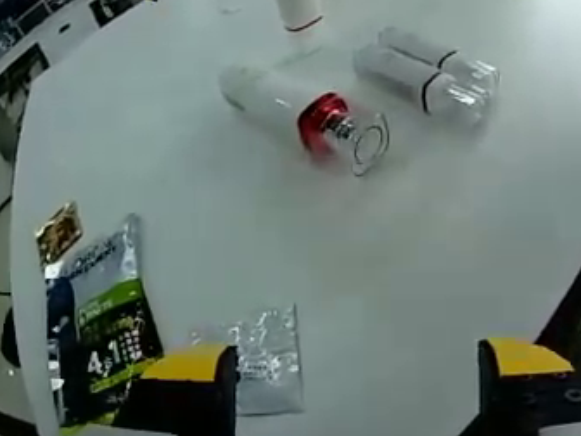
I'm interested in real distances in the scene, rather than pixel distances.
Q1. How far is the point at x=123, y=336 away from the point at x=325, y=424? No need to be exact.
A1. 145 mm

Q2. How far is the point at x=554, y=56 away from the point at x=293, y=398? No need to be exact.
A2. 356 mm

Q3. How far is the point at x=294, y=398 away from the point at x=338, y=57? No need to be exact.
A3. 308 mm

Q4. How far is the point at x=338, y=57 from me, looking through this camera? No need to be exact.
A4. 341 mm

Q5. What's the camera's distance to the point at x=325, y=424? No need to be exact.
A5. 159 mm

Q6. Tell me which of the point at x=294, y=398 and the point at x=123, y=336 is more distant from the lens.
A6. the point at x=123, y=336

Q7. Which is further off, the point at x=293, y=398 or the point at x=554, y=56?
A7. the point at x=554, y=56

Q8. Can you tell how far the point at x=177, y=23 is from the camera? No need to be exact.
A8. 594 mm

